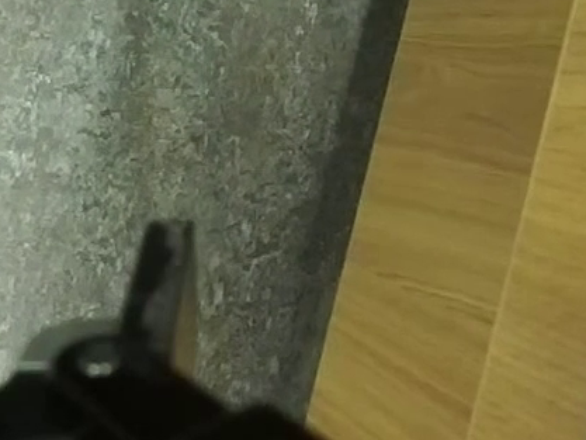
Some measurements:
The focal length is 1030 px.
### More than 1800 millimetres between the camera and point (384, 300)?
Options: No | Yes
No

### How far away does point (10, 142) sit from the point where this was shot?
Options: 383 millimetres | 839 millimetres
839 millimetres

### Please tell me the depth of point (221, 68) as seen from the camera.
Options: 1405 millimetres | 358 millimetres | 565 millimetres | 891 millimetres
891 millimetres

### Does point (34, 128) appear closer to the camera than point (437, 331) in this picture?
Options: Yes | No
No

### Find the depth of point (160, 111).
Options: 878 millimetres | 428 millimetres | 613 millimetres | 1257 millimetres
878 millimetres

